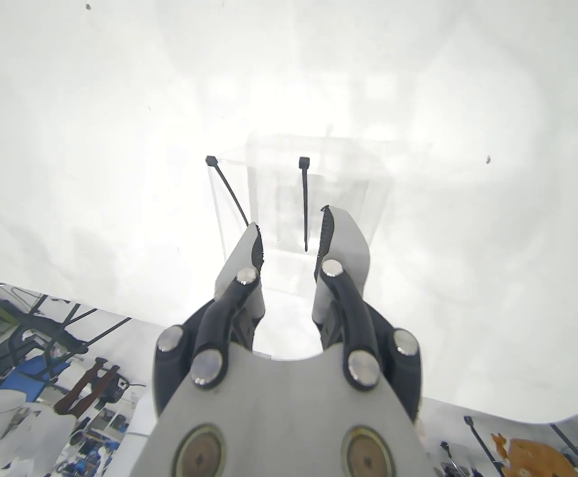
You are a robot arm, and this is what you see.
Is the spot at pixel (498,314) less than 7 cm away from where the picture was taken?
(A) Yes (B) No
B
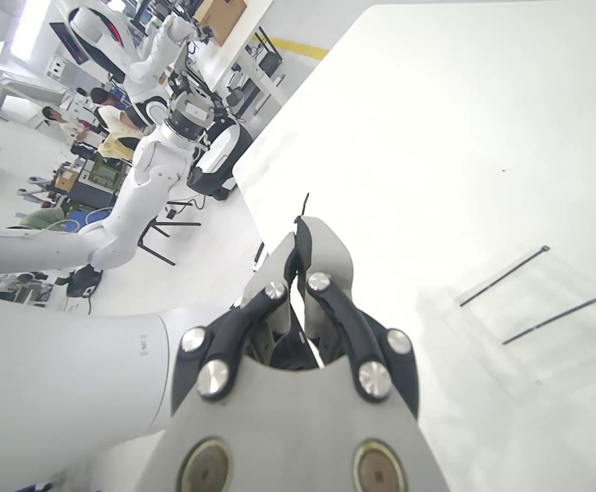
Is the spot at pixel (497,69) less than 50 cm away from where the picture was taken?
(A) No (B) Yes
B
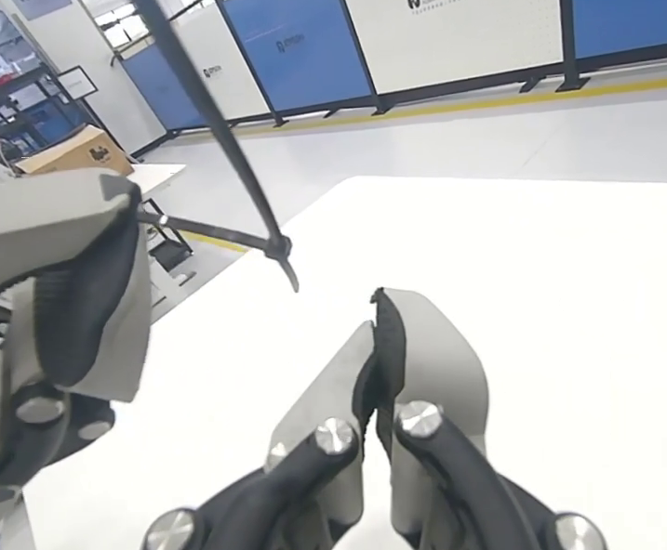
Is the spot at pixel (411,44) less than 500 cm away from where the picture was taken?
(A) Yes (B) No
A
